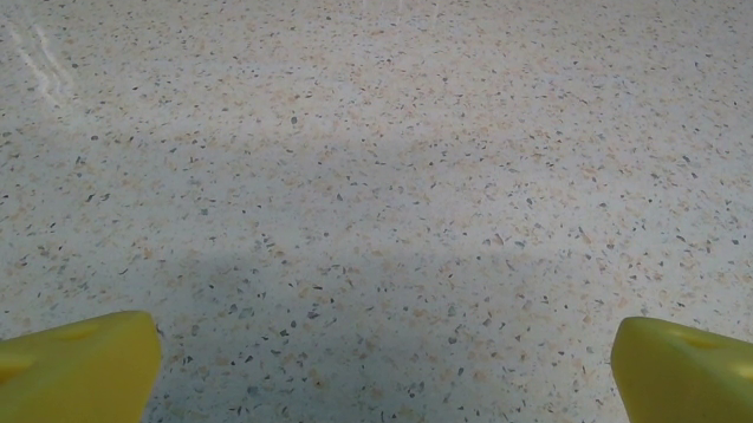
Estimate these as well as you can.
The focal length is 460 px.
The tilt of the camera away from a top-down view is 37 degrees.
